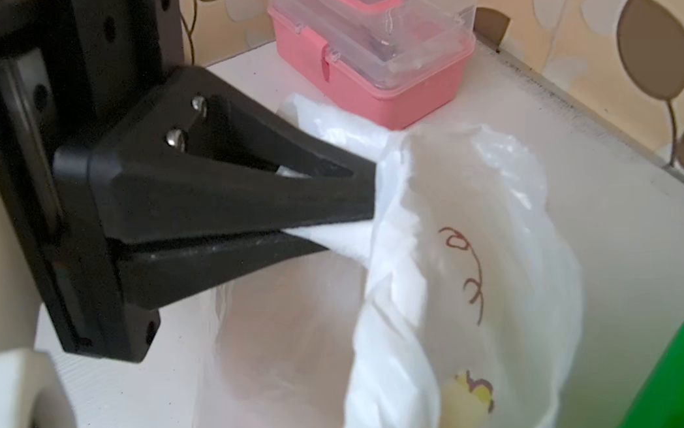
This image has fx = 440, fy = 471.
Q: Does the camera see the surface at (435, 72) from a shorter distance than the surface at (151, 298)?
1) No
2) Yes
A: 1
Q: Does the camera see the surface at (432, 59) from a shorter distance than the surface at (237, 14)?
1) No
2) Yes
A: 2
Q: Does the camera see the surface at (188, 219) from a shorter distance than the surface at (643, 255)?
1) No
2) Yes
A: 2
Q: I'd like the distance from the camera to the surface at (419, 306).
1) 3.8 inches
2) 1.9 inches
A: 1
